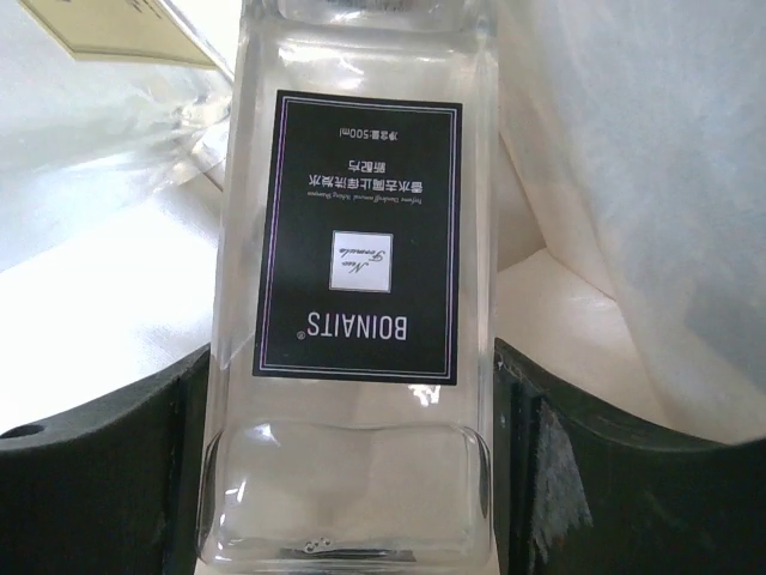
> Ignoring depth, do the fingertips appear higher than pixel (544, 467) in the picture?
yes
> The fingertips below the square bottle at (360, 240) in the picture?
yes
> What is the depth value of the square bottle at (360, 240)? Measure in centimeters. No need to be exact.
~12cm
